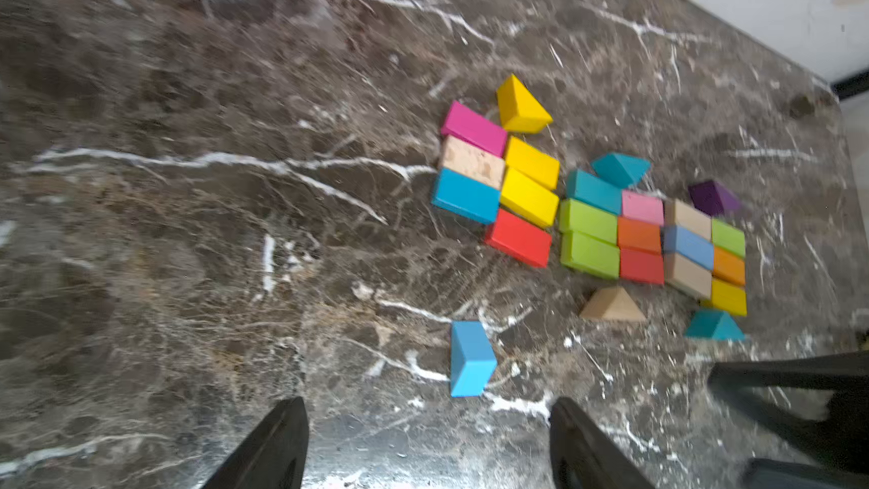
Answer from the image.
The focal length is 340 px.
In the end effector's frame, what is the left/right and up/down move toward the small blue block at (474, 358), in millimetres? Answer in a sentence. Aligning the claw with the small blue block at (474, 358) in the tool frame takes 38 mm to the right and 116 mm down.
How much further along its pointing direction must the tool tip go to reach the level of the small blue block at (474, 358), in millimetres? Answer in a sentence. Depth-wise, along the approach, the small blue block at (474, 358) lies in front of the fingers by 127 mm.
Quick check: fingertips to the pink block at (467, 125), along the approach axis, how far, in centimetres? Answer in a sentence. In the pointing direction, the distance still to close between the jaws and the pink block at (467, 125) is 25.6 cm.
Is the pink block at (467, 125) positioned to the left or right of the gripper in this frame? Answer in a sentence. The pink block at (467, 125) lies to the gripper's right.
